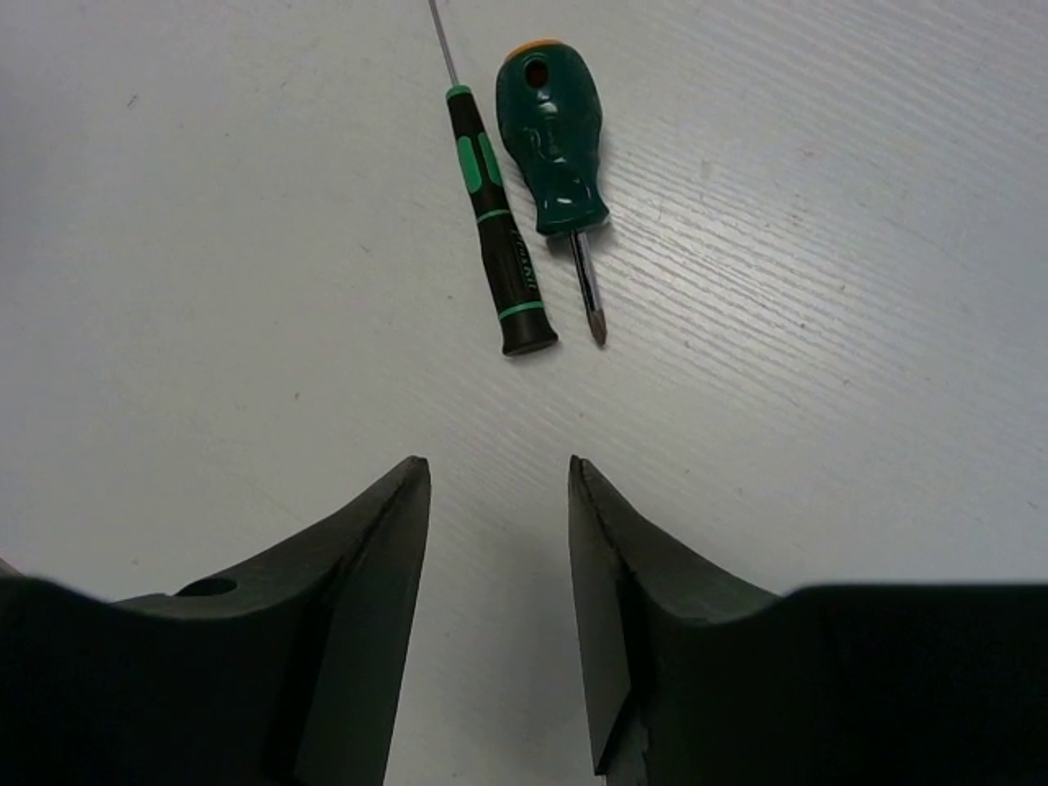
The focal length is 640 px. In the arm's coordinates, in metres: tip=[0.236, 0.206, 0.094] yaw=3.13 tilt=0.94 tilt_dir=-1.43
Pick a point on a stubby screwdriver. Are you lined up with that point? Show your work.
Stubby screwdriver: pixel (557, 148)
Spot straight below the gripper: (555, 457)
Error right in the picture ~ 0.006 m
Error up in the picture ~ 0.099 m
Picture right, in the arm's axes = (cos(yaw), sin(yaw)) = (cos(3.13), sin(3.13)) = (-1.000, 0.012)
Picture up, in the arm's axes = (-sin(yaw), cos(yaw)) = (-0.012, -1.000)
Move = error right * picture right + error up * picture up = 0.006 * (-1.000, 0.012) + 0.099 * (-0.012, -1.000) = (-0.007, -0.099) m
Target = tip + move = (0.236, 0.206) + (-0.007, -0.099) = (0.229, 0.107) m
Distance to move = sqrt((-0.007)**2 + (-0.099)**2) = 0.099 m
Lined up (within 0.02 m)? 0.099 >= 0.02, so no
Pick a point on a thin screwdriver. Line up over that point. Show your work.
Thin screwdriver: pixel (492, 221)
Spot straight below the gripper: (555, 457)
Error right in the picture ~ -0.020 m
Error up in the picture ~ 0.082 m
Picture right, in the arm's axes = (cos(yaw), sin(yaw)) = (cos(3.13), sin(3.13)) = (-1.000, 0.012)
Picture up, in the arm's axes = (-sin(yaw), cos(yaw)) = (-0.012, -1.000)
Move = error right * picture right + error up * picture up = -0.020 * (-1.000, 0.012) + 0.082 * (-0.012, -1.000) = (0.019, -0.082) m
Target = tip + move = (0.236, 0.206) + (0.019, -0.082) = (0.255, 0.124) m
Distance to move = sqrt(0.019**2 + (-0.082)**2) = 0.084 m
Lined up to begin with (within 0.02 m)? 0.084 >= 0.02, so no
